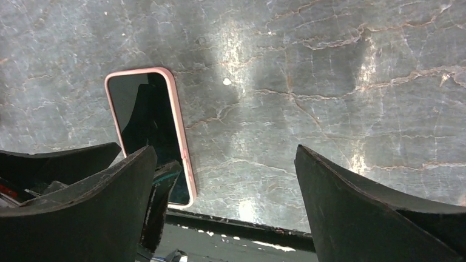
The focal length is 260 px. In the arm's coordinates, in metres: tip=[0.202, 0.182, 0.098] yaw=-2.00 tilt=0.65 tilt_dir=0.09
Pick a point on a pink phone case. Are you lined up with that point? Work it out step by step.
Pink phone case: pixel (162, 71)
Spot straight below the gripper: (262, 110)
Gap right in the image ≈ -0.094 m
Gap up in the image ≈ 0.032 m
Image right, in the arm's axes = (cos(yaw), sin(yaw)) = (cos(-2.00), sin(-2.00)) = (-0.416, -0.909)
Image up, in the arm's axes = (-sin(yaw), cos(yaw)) = (0.909, -0.416)
Move = gap right × image right + gap up × image up = -0.094 × (-0.416, -0.909) + 0.032 × (0.909, -0.416) = (0.068, 0.072) m
Goal = tip + move = (0.202, 0.182) + (0.068, 0.072) = (0.270, 0.254) m
Distance to move = √(0.068² + 0.072²) = 0.099 m
Lined up (within 0.02 m)? 0.099 ≥ 0.02, so no
